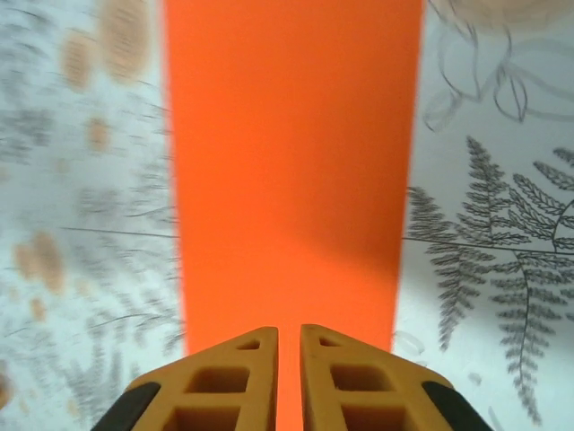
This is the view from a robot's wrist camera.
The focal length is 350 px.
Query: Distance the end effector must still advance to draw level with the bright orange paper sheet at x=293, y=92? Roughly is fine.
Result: Roughly 52 mm
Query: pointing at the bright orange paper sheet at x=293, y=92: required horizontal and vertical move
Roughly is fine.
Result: Right: 1 mm, up: 57 mm
